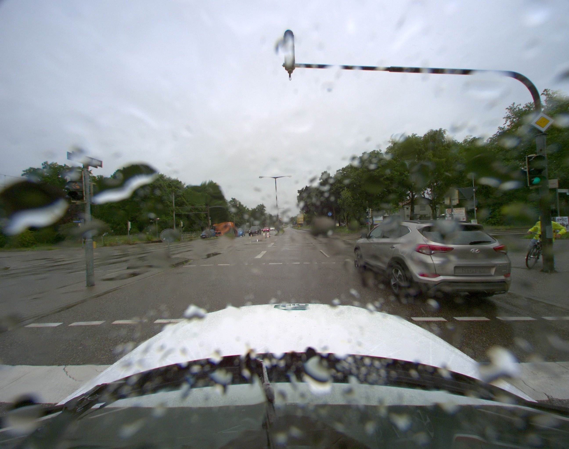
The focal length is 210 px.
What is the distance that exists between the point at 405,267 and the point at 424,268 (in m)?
0.34

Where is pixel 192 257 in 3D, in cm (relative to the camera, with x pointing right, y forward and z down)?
(-511, 1133, 177)

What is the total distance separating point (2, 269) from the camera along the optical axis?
12.4ft

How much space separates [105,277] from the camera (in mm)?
7277

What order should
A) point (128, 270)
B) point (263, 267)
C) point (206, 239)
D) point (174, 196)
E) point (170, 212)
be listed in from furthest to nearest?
point (174, 196), point (170, 212), point (206, 239), point (128, 270), point (263, 267)

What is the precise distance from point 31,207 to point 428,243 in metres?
54.6

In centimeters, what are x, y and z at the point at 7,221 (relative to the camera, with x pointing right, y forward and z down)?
(-498, 378, -3)

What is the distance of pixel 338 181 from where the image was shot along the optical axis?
41.0 m

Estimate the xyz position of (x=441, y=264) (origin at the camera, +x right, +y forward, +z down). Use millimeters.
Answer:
(2588, 3594, 695)

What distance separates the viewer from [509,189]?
2709 cm

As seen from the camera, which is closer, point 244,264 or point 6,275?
point 6,275

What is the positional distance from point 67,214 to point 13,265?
4695 cm

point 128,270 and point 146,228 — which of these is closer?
point 128,270

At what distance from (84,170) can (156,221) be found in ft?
164

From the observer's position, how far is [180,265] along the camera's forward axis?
882 cm

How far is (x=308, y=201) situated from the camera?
2084 inches

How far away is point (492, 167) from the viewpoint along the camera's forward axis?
99.3 feet

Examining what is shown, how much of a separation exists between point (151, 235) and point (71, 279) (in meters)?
37.1

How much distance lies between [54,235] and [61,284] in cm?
4519

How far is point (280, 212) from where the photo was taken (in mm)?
36490

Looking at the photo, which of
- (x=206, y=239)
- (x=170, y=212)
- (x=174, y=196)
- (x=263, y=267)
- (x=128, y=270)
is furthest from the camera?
(x=174, y=196)

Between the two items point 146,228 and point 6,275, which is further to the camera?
point 146,228

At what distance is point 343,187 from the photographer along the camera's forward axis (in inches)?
1608
